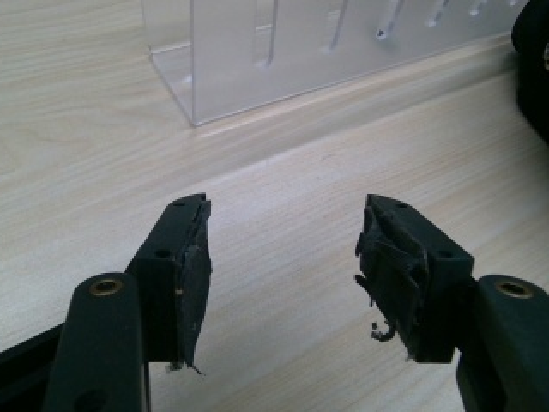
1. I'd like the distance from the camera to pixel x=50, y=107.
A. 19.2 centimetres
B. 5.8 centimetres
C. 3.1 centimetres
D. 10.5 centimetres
A
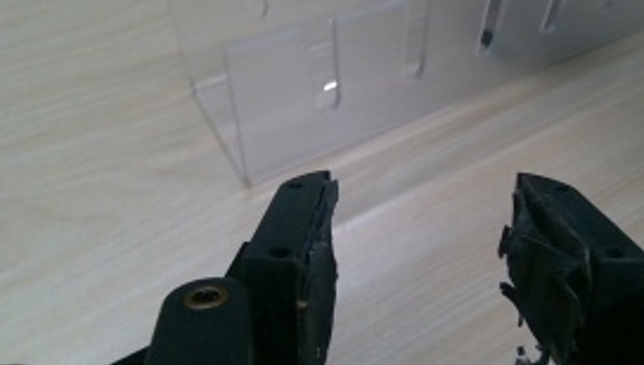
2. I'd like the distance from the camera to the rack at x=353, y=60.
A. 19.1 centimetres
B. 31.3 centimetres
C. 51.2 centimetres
A
